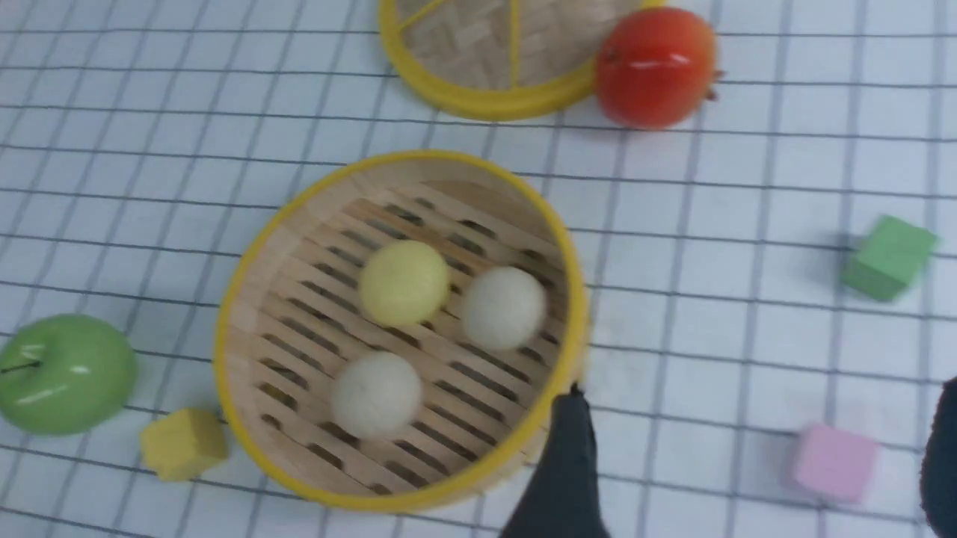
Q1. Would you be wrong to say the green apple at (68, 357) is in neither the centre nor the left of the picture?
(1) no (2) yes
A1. 2

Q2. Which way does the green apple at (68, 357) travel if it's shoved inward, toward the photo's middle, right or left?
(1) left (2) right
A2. 2

